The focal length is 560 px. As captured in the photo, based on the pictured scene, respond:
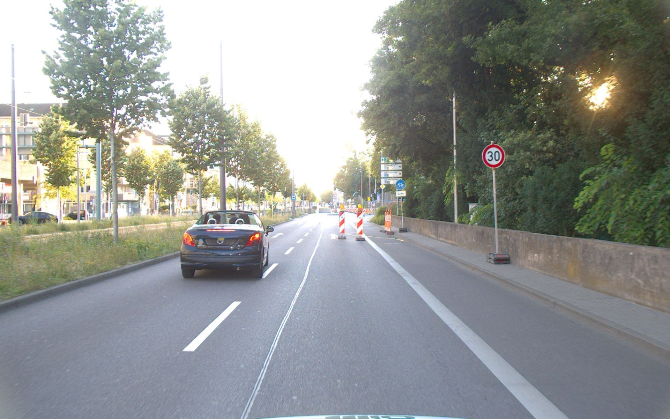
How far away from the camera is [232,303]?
8.81m

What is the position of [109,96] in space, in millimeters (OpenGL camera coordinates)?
(-6099, 2769, -14890)

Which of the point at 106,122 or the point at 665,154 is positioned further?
the point at 106,122

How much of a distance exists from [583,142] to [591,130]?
74 cm

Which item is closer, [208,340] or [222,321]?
[208,340]

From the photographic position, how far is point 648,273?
809cm

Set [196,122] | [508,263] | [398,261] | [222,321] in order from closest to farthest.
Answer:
[222,321] → [508,263] → [398,261] → [196,122]

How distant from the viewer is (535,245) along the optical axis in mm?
12610

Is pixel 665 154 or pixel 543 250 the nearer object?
pixel 665 154

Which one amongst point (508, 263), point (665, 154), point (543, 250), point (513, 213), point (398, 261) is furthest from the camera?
point (513, 213)

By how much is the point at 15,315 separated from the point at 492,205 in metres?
13.6

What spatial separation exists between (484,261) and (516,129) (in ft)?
16.0

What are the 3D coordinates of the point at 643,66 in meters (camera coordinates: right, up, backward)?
(5.27, 2.31, -9.81)

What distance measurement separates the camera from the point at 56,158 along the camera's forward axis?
111ft

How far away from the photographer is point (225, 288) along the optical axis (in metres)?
10.2

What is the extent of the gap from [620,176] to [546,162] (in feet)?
22.7

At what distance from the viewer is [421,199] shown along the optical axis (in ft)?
120

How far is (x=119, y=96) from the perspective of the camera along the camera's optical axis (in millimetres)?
15560

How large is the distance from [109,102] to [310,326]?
34.9 feet

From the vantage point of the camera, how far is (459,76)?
19.3m

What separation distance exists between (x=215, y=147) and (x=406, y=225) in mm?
14555

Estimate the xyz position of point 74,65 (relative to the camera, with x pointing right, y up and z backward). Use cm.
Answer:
(-714, 360, -1515)

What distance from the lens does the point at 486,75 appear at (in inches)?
761
